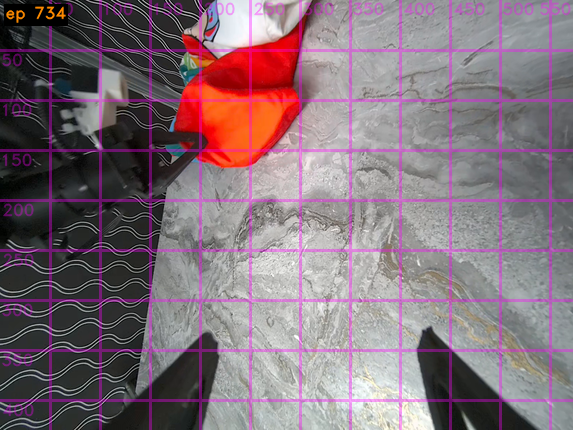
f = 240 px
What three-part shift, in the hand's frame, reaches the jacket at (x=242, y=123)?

The TCP reaches the jacket at (x=242, y=123) after a tool-frame translation of 93 mm to the left, 39 mm up and 266 mm forward.

